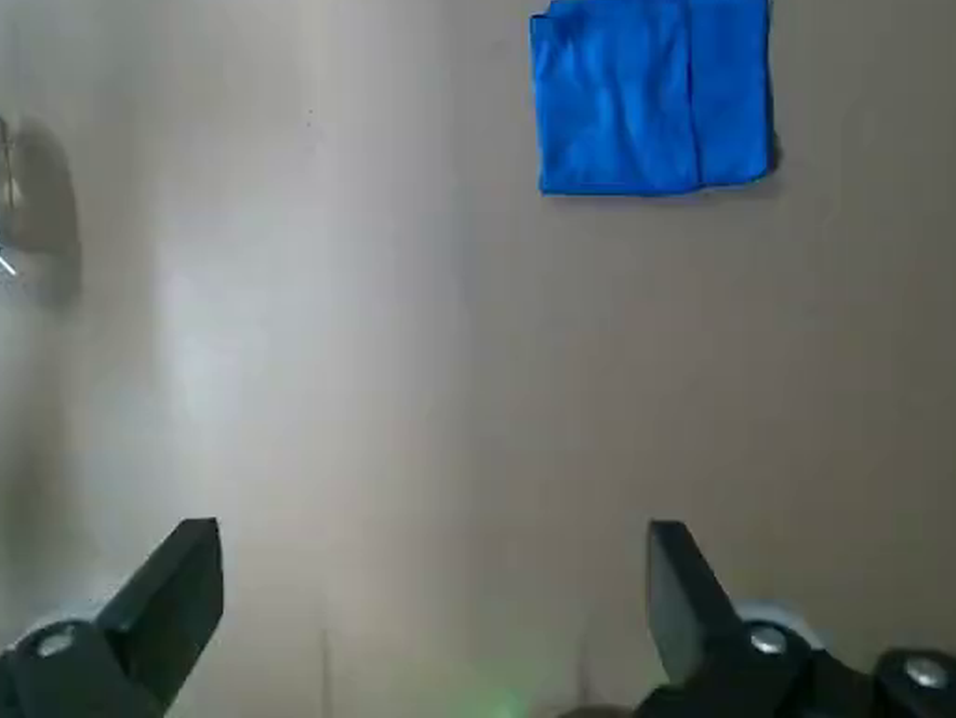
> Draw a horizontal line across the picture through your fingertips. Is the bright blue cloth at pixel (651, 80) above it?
Yes.
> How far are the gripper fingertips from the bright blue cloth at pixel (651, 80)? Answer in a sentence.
The bright blue cloth at pixel (651, 80) is located 17.5 in from the end effector's fingertips.
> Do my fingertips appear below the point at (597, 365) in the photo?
Yes.
